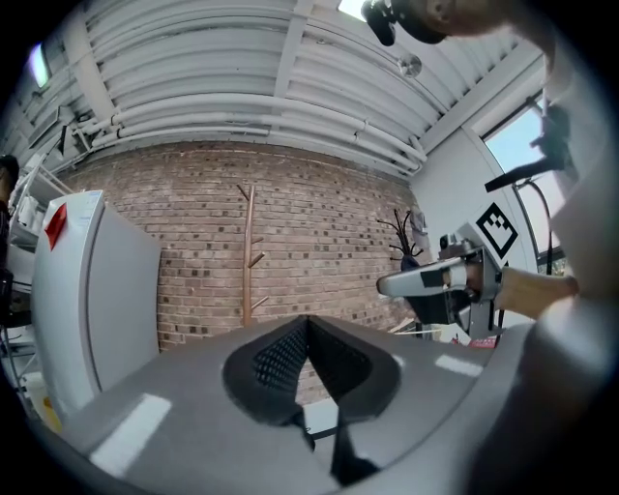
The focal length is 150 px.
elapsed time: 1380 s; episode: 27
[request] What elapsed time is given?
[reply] The elapsed time given is 1380 s.
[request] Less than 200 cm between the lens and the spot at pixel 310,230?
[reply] yes
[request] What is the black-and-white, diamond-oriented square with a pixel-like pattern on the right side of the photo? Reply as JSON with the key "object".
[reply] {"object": "fiducial marker"}
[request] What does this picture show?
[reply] A fisheye view from a gripper with dark fingers shows a grey surface, a brick wall with a wooden pegged pole in front of it, a tall white cabinet-like object on the left, and a robotic gripper on the right beneath a white ceiling with pipes.
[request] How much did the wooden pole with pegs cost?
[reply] The photo can't tell me what the wooden pole cost.
